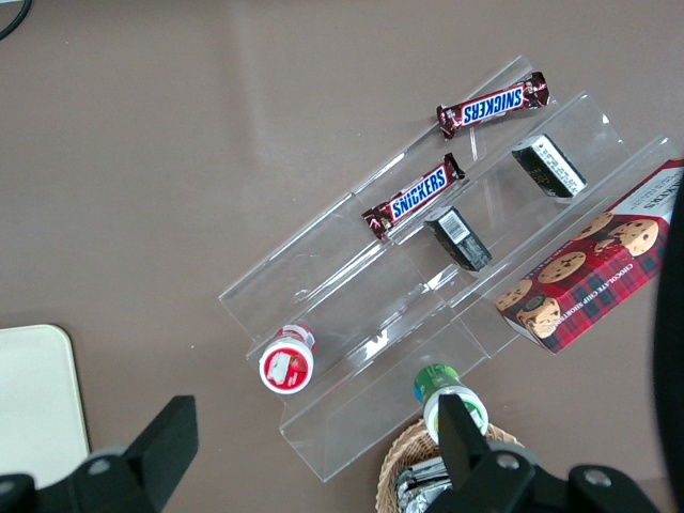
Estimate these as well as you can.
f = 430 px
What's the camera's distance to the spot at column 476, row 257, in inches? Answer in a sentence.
The spot at column 476, row 257 lies at roughly 17.5in from the camera.
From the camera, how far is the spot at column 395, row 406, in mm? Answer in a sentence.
The spot at column 395, row 406 lies at roughly 508mm from the camera.
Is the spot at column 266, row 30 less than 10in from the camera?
no
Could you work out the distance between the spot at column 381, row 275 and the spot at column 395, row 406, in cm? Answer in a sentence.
In the real scene, the spot at column 381, row 275 and the spot at column 395, row 406 are separated by 17.5cm, point to point.
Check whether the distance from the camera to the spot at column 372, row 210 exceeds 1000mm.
no
